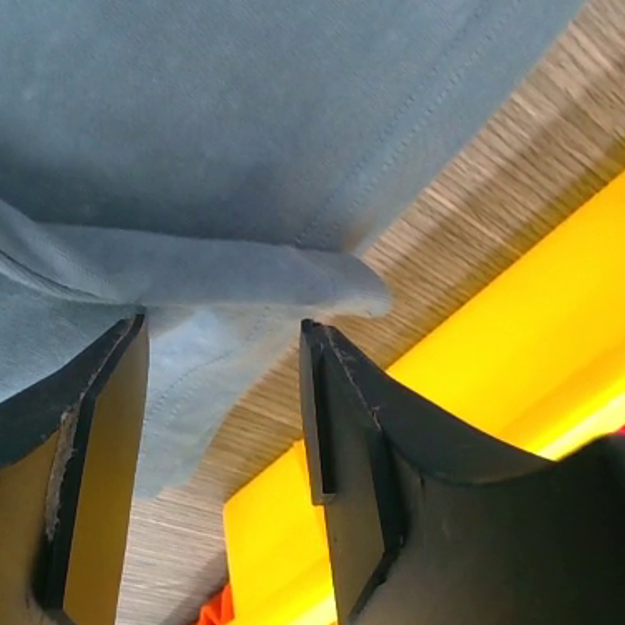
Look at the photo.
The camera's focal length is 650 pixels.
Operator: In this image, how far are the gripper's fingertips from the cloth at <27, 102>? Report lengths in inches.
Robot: 2.7 inches
